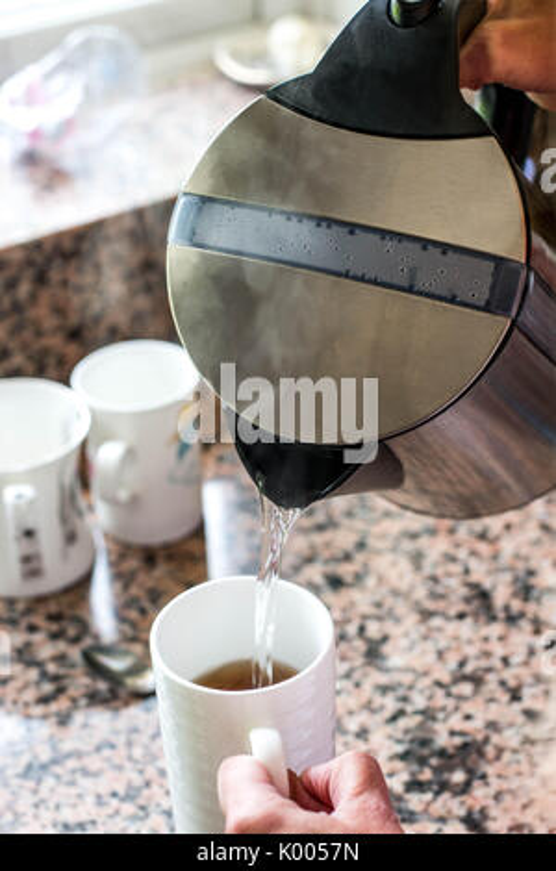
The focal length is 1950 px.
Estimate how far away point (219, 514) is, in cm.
113.6
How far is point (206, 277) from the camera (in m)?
0.791
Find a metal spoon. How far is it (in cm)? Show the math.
Pixel: (121, 668)
Edges: (86, 647), (152, 686)
Apparent size = sqrt((152 - 86)^2 + (686 - 647)^2) = 77 px
True size: about 4.0 cm
Distance from the camera = focal length * true size / apparent size = 1950 * 4.0 / 77 = 101.3 cm
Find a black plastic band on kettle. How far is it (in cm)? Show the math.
Pixel: (351, 252)
Edges: (176, 215), (521, 290)
Apparent size = sqrt((521 - 176)^2 + (290 - 215)^2) = 353 px
True size: about 13.9 cm
Distance from the camera = focal length * true size / apparent size = 1950 * 13.9 / 353 = 76.8 cm
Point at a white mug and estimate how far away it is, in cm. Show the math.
Pixel: (240, 712)
Edges: (199, 833), (280, 580)
Apparent size = sqrt((280 - 199)^2 + (833 - 580)^2) = 266 px
True size: about 11.5 cm
Distance from the camera = focal length * true size / apparent size = 1950 * 11.5 / 266 = 84.3 cm
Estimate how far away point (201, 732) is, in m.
0.835
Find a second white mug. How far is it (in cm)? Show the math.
Pixel: (141, 440)
Edges: (132, 341), (152, 543)
Apparent size = sqrt((152 - 132)^2 + (543 - 341)^2) = 203 px
True size: about 11.4 cm
Distance from the camera = focal length * true size / apparent size = 1950 * 11.4 / 203 = 109.5 cm
